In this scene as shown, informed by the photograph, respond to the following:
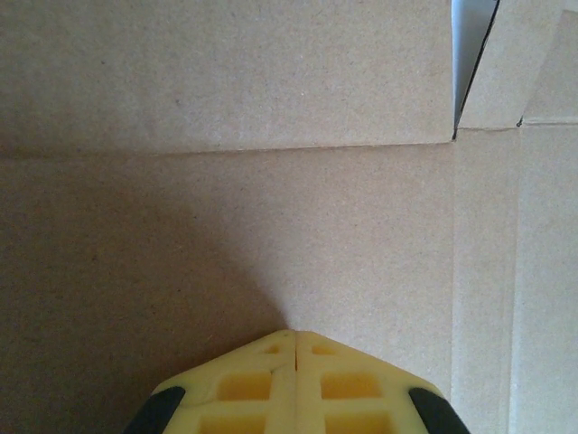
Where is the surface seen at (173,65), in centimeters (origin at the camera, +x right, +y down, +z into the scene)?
(-2.4, -3.2, 7.4)

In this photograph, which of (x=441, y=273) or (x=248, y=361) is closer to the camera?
(x=248, y=361)

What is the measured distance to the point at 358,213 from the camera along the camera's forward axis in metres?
0.108

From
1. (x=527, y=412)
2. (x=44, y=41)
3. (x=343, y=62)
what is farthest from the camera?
(x=527, y=412)

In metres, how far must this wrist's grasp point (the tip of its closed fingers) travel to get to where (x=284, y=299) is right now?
0.013

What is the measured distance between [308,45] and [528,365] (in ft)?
0.656

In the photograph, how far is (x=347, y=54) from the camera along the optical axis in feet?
0.324

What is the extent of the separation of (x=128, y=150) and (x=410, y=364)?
118mm

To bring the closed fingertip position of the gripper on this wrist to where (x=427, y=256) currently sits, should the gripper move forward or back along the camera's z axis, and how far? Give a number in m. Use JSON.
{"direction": "forward", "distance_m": 0.035}

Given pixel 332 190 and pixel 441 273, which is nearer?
pixel 332 190

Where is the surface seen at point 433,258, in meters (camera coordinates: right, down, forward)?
(0.054, 0.014, 0.131)

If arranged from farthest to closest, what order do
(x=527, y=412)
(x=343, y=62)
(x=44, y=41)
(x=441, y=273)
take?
1. (x=527, y=412)
2. (x=441, y=273)
3. (x=343, y=62)
4. (x=44, y=41)

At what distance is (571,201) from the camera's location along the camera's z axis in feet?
0.650

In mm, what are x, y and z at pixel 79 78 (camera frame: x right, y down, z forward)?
(-41, -28, 71)

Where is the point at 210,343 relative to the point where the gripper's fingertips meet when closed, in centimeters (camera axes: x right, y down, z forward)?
(-2.1, -0.3, -0.3)

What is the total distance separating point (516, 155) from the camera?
0.158 meters

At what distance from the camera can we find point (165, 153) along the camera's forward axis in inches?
3.15

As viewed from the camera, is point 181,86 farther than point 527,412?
No

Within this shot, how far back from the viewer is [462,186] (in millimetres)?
137

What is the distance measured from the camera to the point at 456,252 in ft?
0.458

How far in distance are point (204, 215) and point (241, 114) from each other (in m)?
0.025

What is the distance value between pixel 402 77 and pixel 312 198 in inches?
2.02

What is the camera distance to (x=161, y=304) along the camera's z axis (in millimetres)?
85

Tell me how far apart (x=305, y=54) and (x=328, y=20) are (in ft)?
0.041

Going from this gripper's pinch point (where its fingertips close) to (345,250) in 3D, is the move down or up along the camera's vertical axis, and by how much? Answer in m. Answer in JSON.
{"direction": "up", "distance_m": 0.025}

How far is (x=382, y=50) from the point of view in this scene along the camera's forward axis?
0.348ft
